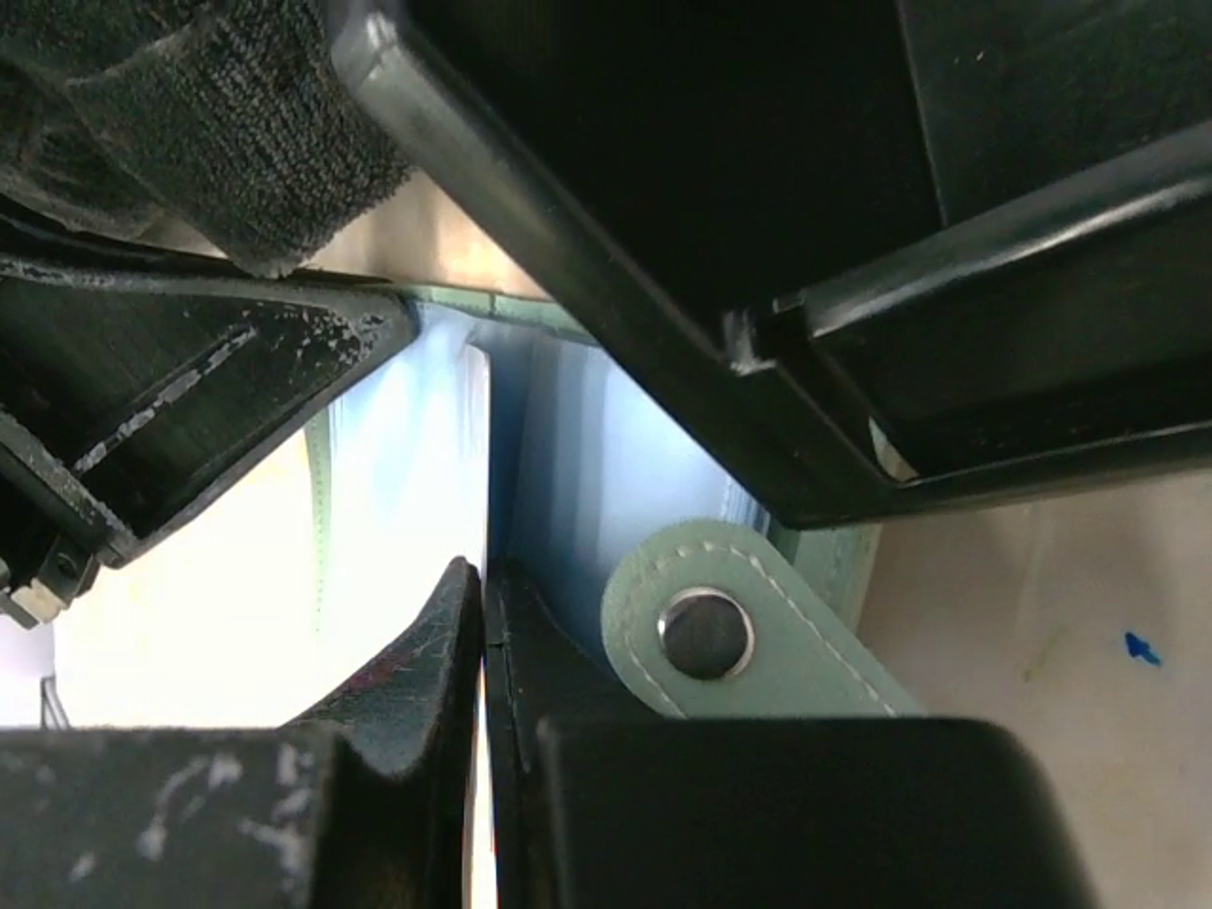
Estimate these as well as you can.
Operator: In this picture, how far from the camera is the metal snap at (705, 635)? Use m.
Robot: Approximately 0.097m.
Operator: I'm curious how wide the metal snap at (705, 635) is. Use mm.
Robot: I'd put it at 10mm.
